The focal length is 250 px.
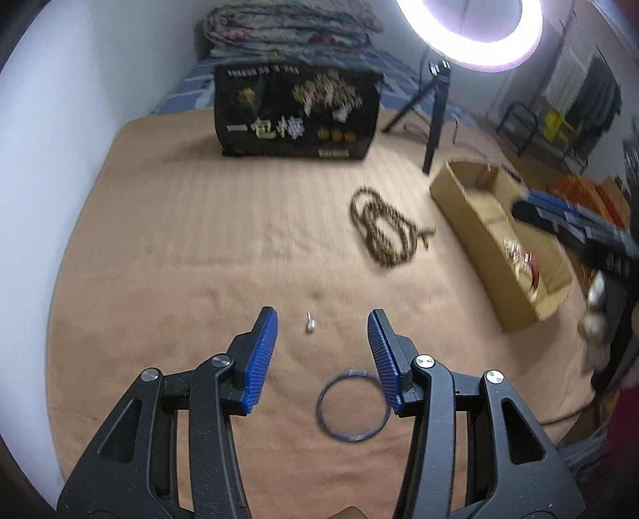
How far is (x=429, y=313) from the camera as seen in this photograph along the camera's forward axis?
24.6 centimetres

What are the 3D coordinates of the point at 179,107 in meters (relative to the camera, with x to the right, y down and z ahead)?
(-0.345, -0.353, 0.454)

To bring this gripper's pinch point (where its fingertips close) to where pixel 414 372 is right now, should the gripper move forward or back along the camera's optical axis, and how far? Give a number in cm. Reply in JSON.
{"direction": "back", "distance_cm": 5.9}

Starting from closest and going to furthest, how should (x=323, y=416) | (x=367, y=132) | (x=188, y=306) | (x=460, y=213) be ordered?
(x=323, y=416) → (x=188, y=306) → (x=460, y=213) → (x=367, y=132)

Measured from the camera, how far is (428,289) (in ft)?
0.86

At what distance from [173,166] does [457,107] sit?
0.90m

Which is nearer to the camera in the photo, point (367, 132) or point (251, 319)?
point (251, 319)

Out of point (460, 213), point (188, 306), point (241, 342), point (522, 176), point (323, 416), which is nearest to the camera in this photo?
point (241, 342)

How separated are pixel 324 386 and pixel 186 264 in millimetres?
188

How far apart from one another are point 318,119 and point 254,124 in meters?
0.09

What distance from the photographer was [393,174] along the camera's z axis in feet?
1.19

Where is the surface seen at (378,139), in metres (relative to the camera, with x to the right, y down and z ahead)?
(0.109, -0.212, 0.419)

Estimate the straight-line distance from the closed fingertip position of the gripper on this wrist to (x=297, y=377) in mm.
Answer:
106

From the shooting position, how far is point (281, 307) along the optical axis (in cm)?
23.3

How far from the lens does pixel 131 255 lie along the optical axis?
0.23 m

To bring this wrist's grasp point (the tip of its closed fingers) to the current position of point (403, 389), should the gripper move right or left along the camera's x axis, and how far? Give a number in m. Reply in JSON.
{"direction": "right", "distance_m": 0.027}

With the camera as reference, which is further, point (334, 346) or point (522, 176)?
point (522, 176)

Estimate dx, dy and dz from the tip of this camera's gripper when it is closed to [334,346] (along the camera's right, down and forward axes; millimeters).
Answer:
(13, 54, 88)

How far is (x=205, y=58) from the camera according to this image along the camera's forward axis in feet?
2.31

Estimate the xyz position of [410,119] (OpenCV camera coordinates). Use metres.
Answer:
(0.212, -0.313, 0.494)

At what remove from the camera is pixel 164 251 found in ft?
0.79

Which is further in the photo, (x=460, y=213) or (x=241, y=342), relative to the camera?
(x=460, y=213)

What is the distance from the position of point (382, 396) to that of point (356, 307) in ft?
0.31

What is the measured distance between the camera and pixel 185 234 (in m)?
0.26

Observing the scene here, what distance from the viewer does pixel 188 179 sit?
0.995 ft

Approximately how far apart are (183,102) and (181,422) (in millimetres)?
659

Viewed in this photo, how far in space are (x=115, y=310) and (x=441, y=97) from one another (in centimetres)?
54.2
